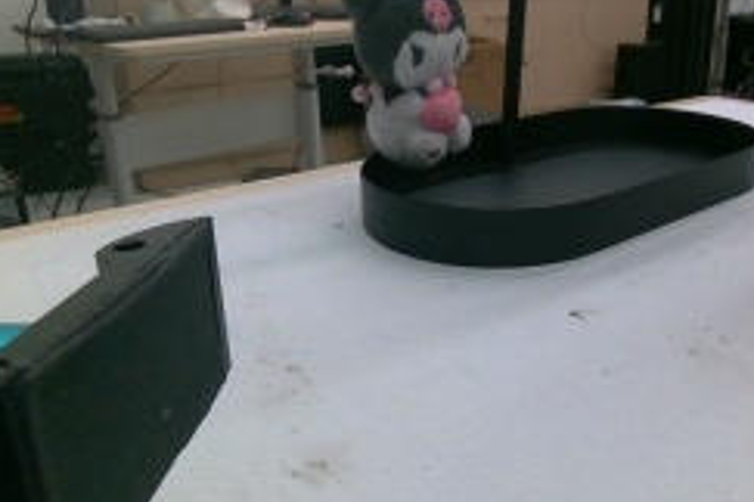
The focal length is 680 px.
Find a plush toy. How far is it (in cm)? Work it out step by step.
Pixel: (408, 13)
Endpoints: (354, 27), (461, 6)
Span in pixels = sqrt((461 - 354)^2 + (27 - 6)^2) = 109 px
Real span ≈ 5.9 cm
Distance = focal length * real span / span in pixels = 680 * 5.9 / 109 = 36.8 cm
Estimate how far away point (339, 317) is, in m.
0.280
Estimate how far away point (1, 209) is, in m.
1.415
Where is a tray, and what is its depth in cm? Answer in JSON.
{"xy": [566, 181], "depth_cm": 45.9}
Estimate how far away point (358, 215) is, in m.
0.398
